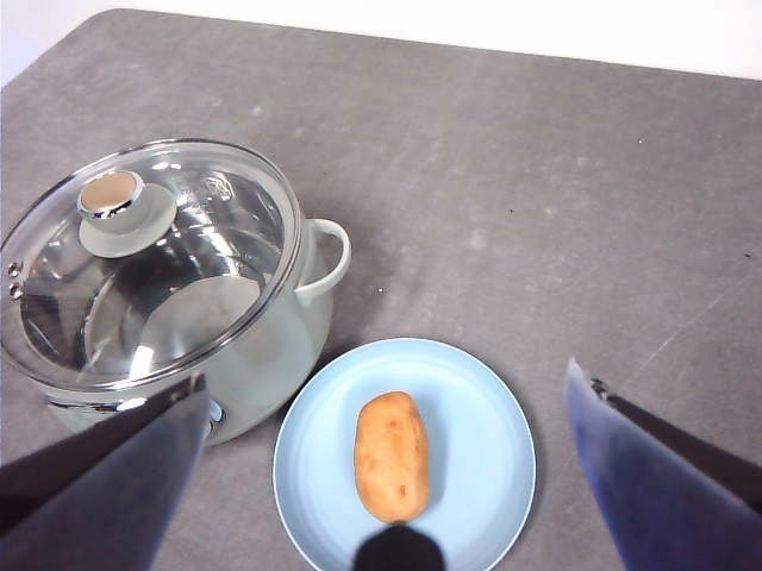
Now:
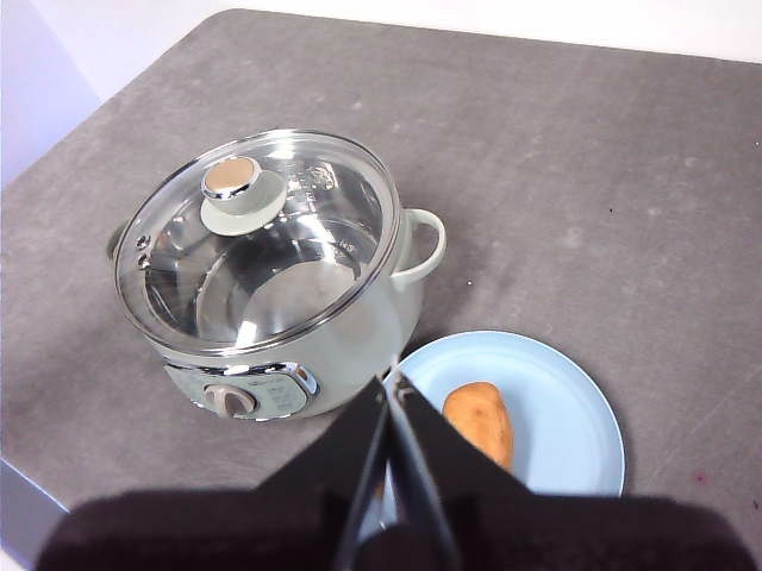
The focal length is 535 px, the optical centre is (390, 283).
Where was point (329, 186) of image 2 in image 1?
[225, 196]
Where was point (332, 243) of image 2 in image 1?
[235, 256]
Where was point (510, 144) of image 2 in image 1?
[413, 148]
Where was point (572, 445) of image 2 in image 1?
[486, 446]
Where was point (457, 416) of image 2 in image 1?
[372, 430]
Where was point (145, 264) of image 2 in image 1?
[18, 294]
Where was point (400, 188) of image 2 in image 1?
[305, 195]
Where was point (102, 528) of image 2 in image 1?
on the gripper
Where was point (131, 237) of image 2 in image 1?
[1, 264]
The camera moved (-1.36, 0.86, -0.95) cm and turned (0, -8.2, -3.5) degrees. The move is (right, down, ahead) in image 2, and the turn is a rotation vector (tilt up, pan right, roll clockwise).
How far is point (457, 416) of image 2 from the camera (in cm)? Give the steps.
Match in image 1: (372, 430)
Lens distortion: small
Corrected for the turn = (372, 430) rotated by (0, 8.2, 3.5) degrees = (440, 432)
Disparity in x = 440 - 457 = -17 px
Pixels from centre = 440 - 390 = 50 px
Depth = (focal length × move right - pixels from centre × move ahead) / disparity = (535 × (-1.36) - 50 × (-0.95)) / (-17) = (-727.6 - (-47.5)) / (-17) = -680.1 / (-17) = 40.0 cm
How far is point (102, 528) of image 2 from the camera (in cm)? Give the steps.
Match in image 1: it moves with the camera, so can't triangulate
Estimated depth ≈ 5.2 cm
